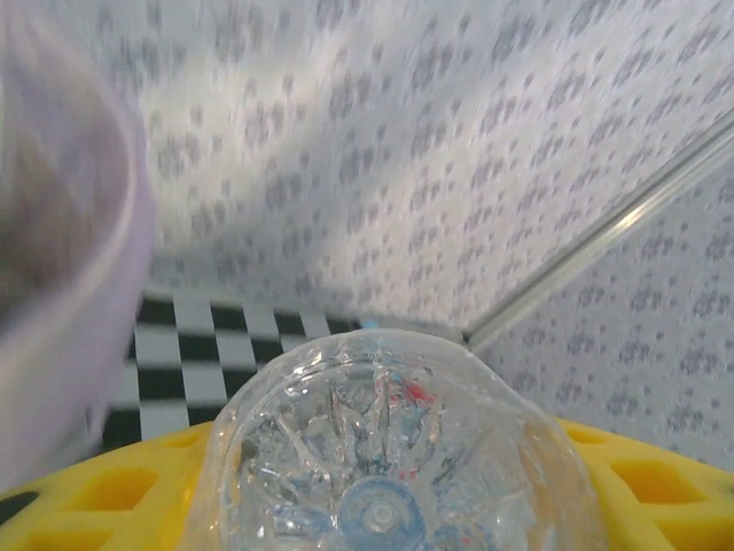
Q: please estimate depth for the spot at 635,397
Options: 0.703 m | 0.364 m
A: 0.703 m
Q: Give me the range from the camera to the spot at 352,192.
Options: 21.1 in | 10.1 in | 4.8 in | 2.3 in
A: 21.1 in
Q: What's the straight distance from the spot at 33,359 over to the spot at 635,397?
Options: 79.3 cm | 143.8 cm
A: 79.3 cm
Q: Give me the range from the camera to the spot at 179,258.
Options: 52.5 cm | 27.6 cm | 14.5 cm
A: 52.5 cm
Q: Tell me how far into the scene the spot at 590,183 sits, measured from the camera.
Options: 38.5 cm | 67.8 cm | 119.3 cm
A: 67.8 cm
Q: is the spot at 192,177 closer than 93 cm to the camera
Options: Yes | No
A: Yes
